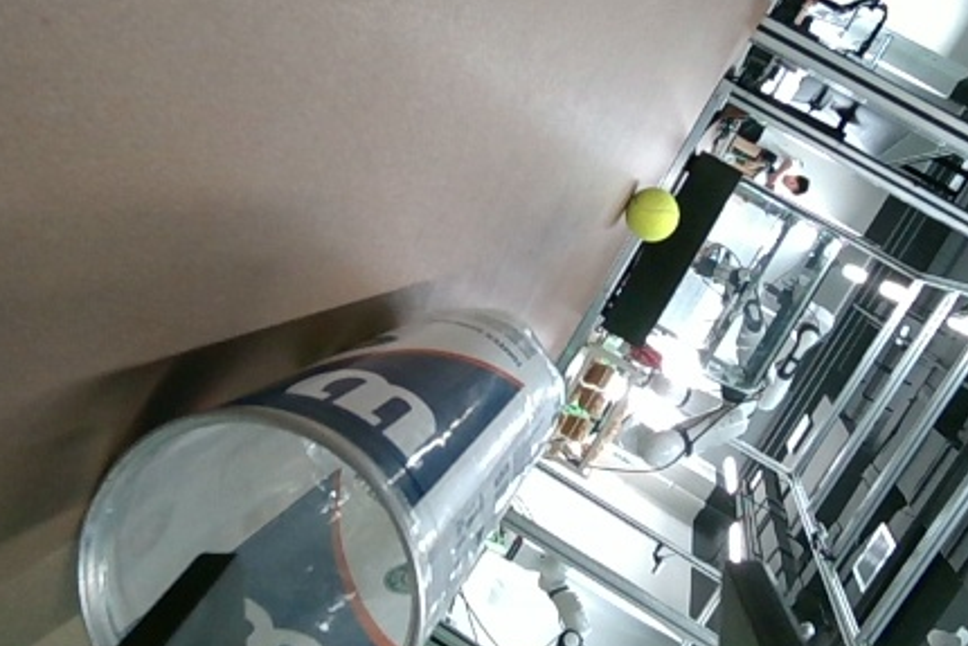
Prompt: How far forward is the can located at (363,561), measured from the fingertips along where the gripper points (millimetres)?
Response: 48 mm

Prompt: What lateral offset separates the can located at (363,561) from the gripper's fingertips (millimetres)?
Response: 33 mm to the left

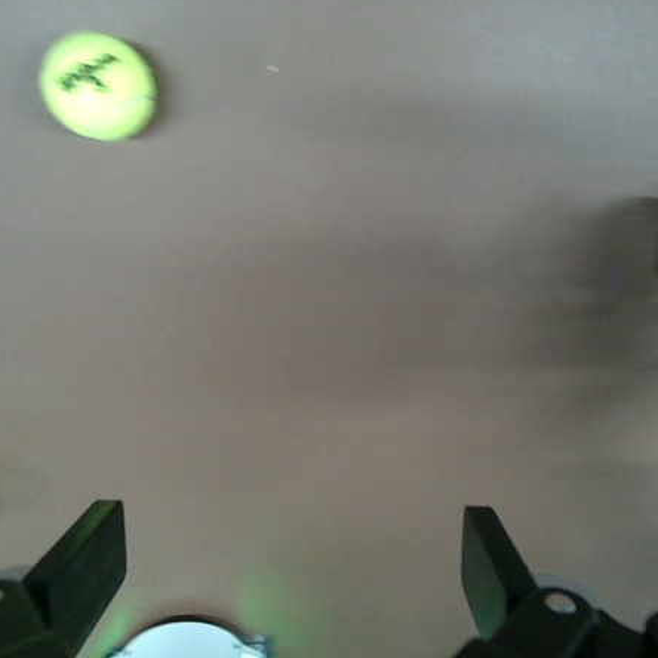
Prompt: How far forward is the ball located at (97,83), measured from the fingertips along where the gripper points (millimetres)?
Response: 226 mm

Prompt: What lateral offset separates the ball located at (97,83) from the gripper's fingertips (millimetres)?
Response: 142 mm to the left

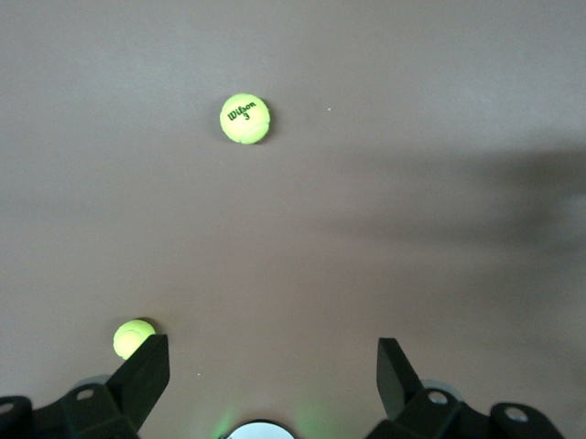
Prompt: How far forward is the ball located at (244,118), measured from the fingertips along where the gripper points (millimetres)?
Response: 333 mm

Prompt: What lateral offset separates the ball located at (244,118) from the gripper's fingertips (millimetres)?
Response: 59 mm to the left

